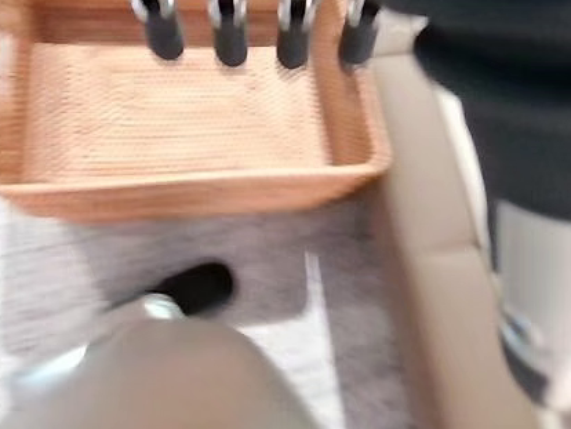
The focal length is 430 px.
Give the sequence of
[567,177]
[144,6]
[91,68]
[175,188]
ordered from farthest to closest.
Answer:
1. [91,68]
2. [175,188]
3. [144,6]
4. [567,177]

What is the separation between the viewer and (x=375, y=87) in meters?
0.485

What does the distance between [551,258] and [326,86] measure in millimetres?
527

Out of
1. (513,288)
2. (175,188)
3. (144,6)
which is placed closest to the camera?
(513,288)

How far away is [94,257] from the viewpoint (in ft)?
1.906

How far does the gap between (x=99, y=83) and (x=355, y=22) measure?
0.487 metres

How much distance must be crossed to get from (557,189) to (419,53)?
0.102 feet

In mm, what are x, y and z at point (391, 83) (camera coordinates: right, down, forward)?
(121, -151, 492)

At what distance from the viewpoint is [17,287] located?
550 millimetres

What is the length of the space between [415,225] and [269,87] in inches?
11.25

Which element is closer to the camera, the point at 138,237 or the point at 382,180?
the point at 382,180

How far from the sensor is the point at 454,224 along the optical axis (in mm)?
443

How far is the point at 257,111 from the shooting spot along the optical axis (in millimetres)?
575

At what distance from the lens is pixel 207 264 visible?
61.0cm

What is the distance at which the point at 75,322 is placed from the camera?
55.2cm

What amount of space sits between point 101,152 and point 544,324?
20.12 inches

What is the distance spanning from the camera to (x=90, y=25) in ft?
1.842

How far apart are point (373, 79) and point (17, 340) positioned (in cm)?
53.1

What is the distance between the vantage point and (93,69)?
21.38 inches

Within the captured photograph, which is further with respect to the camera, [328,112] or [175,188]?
[328,112]

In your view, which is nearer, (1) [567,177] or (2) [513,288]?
(1) [567,177]

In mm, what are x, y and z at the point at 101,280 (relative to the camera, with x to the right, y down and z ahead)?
(-244, 87, 573)

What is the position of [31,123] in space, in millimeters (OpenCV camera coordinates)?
(-288, -103, 479)
